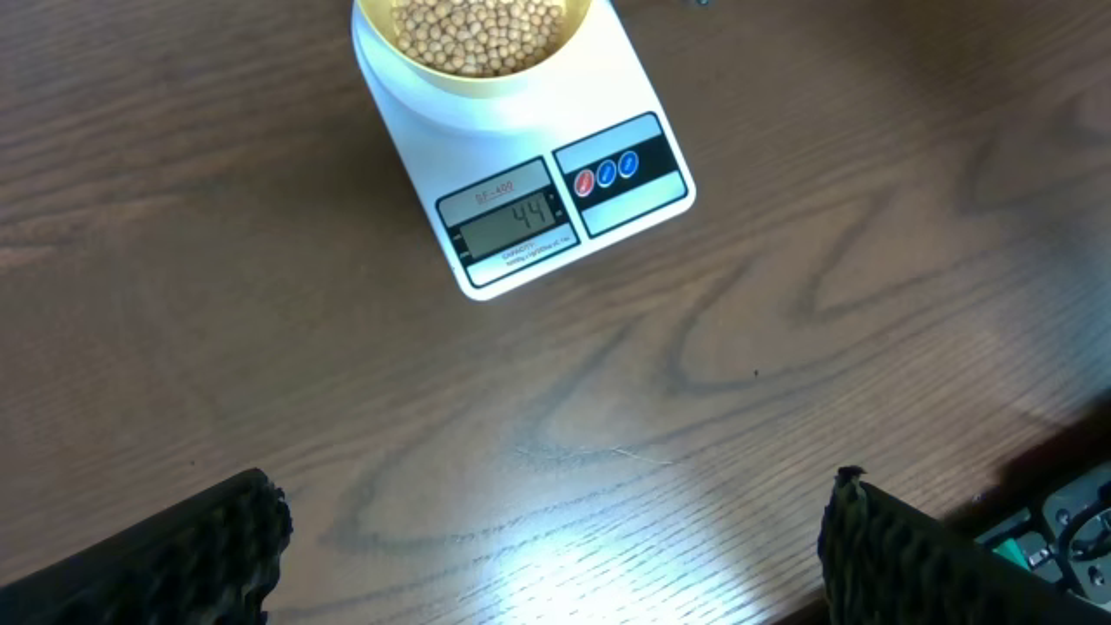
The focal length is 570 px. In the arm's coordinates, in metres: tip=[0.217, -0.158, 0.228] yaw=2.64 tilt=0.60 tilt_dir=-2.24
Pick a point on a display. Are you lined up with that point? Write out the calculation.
Display: pixel (518, 219)
Spot straight below the gripper: (513, 426)
Gap right in the picture: about 0.000 m
Gap up in the picture: about 0.116 m
Picture right, in the arm's axes = (cos(yaw), sin(yaw)) = (cos(2.64), sin(2.64)) = (-0.877, 0.481)
Picture up, in the arm's axes = (-sin(yaw), cos(yaw)) = (-0.481, -0.877)
Move = gap right * picture right + gap up * picture up = 0.000 * (-0.877, 0.481) + 0.116 * (-0.481, -0.877) = (-0.056, -0.102) m
Target = tip + move = (0.217, -0.158) + (-0.056, -0.102) = (0.161, -0.260) m
Distance to move = sqrt((-0.056)^2 + (-0.102)^2) = 0.116 m
Lined up (within 0.02 m)? 0.116 >= 0.02, so no
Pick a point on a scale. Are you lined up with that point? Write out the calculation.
Scale: pixel (545, 165)
Spot straight below the gripper: (513, 426)
Gap right in the picture: about 0.015 m
Gap up in the picture: about 0.147 m
Picture right, in the arm's axes = (cos(yaw), sin(yaw)) = (cos(2.64), sin(2.64)) = (-0.877, 0.481)
Picture up, in the arm's axes = (-sin(yaw), cos(yaw)) = (-0.481, -0.877)
Move = gap right * picture right + gap up * picture up = 0.015 * (-0.877, 0.481) + 0.147 * (-0.481, -0.877) = (-0.084, -0.122) m
Target = tip + move = (0.217, -0.158) + (-0.084, -0.122) = (0.133, -0.280) m
Distance to move = sqrt((-0.084)^2 + (-0.122)^2) = 0.148 m
Lined up (within 0.02 m)? 0.148 >= 0.02, so no
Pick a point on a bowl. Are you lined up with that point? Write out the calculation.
Bowl: pixel (464, 85)
Spot straight below the gripper: (513, 426)
Gap right in the picture: about -0.028 m
Gap up in the picture: about 0.164 m
Picture right, in the arm's axes = (cos(yaw), sin(yaw)) = (cos(2.64), sin(2.64)) = (-0.877, 0.481)
Picture up, in the arm's axes = (-sin(yaw), cos(yaw)) = (-0.481, -0.877)
Move = gap right * picture right + gap up * picture up = -0.028 * (-0.877, 0.481) + 0.164 * (-0.481, -0.877) = (-0.054, -0.157) m
Target = tip + move = (0.217, -0.158) + (-0.054, -0.157) = (0.163, -0.315) m
Distance to move = sqrt((-0.054)^2 + (-0.157)^2) = 0.166 m
Lined up (within 0.02 m)? 0.166 >= 0.02, so no
